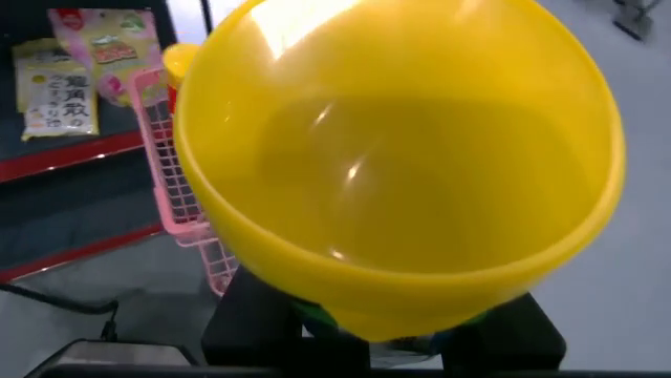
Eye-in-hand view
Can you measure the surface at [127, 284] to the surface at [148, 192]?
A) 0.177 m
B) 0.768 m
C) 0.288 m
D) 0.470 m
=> C
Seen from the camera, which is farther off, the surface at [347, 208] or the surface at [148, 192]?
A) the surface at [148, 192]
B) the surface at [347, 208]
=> A
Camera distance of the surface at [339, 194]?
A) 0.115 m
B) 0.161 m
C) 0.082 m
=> A
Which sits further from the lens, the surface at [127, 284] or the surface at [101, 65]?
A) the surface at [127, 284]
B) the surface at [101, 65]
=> A
